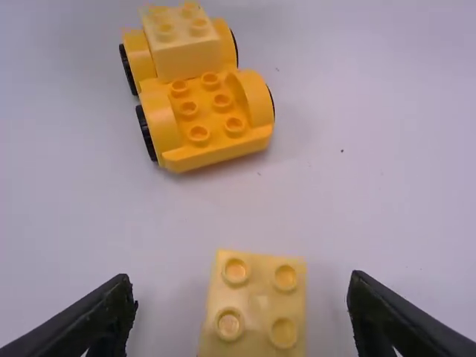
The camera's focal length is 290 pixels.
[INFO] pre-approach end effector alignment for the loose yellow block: 0.5cm to the right and 0.1cm down
